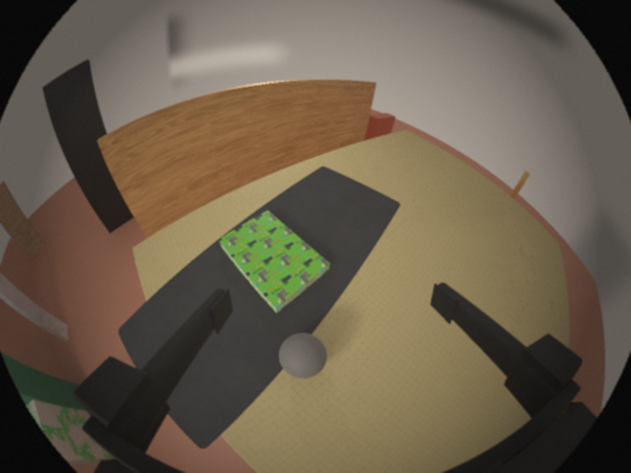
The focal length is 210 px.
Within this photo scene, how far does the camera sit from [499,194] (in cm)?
71.6

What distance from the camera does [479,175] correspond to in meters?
0.80

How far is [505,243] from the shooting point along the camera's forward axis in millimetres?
493

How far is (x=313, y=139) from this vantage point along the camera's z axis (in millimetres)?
979

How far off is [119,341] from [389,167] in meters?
1.75

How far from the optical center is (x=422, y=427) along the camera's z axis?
0.20 metres

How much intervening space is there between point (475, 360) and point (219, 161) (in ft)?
3.13

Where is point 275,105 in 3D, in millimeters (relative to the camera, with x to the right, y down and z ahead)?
(-158, -518, 705)

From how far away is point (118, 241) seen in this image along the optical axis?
124.0 cm

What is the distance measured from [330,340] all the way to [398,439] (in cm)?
21.0

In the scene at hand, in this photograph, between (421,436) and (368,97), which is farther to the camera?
(368,97)

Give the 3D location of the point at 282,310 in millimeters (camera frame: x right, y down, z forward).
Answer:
(-55, 123, 328)

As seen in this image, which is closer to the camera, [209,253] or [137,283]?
[209,253]

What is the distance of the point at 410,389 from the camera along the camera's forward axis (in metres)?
0.25

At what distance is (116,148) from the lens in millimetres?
372

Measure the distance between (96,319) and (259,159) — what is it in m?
1.61

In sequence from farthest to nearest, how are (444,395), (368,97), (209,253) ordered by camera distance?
(368,97), (209,253), (444,395)

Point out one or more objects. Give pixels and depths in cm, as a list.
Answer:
- book [273, 259]: 36.7 cm
- ball [303, 356]: 22.6 cm
